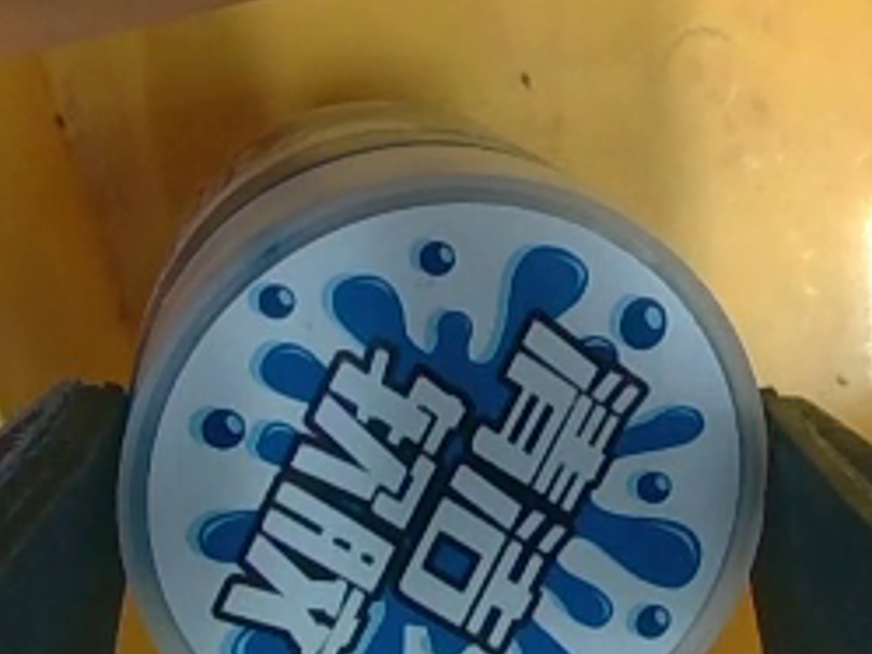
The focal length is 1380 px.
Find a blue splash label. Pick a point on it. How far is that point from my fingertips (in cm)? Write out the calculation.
Where the fingertips would meet: at (441, 427), depth: about 14.9 cm
Blue splash label: at (443, 505), depth: about 13.0 cm
Forward = object depth - fingertip depth = 13.0 - 14.9 = -1.9 cm
Right of the fingertips: about 0.1 cm
Down from the fingertips: about 0.5 cm
Distance = sqrt(forward^2 + right^2 + down^2) = sqrt((-1.9)^2 + 0.1^2 + 0.5^2) = 2.0 cm
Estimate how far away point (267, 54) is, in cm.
21.9
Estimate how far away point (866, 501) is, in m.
0.108
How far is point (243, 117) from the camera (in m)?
0.219
